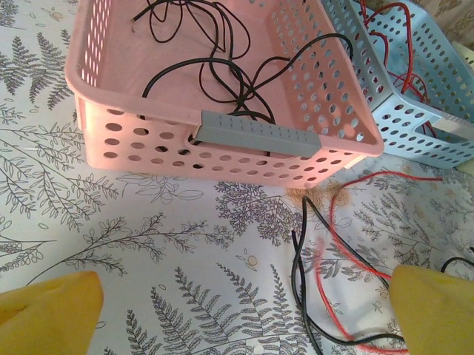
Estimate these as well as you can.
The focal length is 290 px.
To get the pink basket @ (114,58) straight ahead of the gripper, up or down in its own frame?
Move up.

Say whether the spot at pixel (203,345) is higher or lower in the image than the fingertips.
The spot at pixel (203,345) is lower in the image.

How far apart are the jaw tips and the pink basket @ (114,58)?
24.0 centimetres from the fingertips.

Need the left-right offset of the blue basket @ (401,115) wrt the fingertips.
Estimate: 16.2 centimetres to the right.

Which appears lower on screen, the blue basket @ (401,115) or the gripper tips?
The gripper tips are lower in the camera image.

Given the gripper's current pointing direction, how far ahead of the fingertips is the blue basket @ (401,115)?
Approximately 22.2 centimetres.

